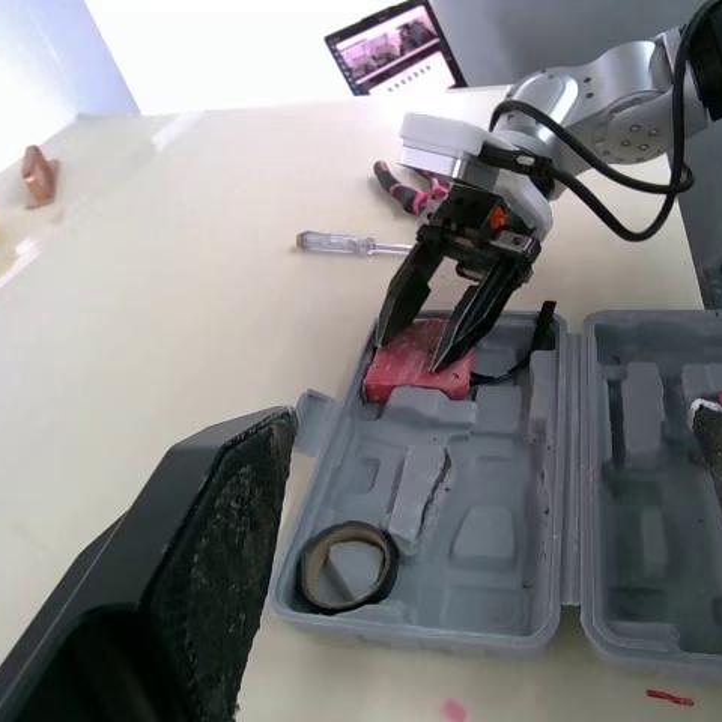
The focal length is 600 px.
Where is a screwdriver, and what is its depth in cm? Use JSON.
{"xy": [313, 241], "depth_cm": 49.1}
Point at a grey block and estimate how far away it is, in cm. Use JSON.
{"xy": [427, 465], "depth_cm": 29.4}
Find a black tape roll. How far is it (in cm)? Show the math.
Pixel: (313, 560)
Edge pixels: (299, 581), (398, 550)
Size in pixels = sqrt((398 - 299)^2 + (581 - 550)^2) = 104 px
Real size ≈ 4.6 cm
Depth = focal length * real size / size in pixels = 600 * 4.6 / 104 = 26.5 cm
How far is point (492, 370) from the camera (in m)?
0.34
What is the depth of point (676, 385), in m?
0.32
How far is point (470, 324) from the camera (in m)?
0.34
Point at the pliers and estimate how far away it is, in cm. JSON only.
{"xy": [414, 199], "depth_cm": 50.8}
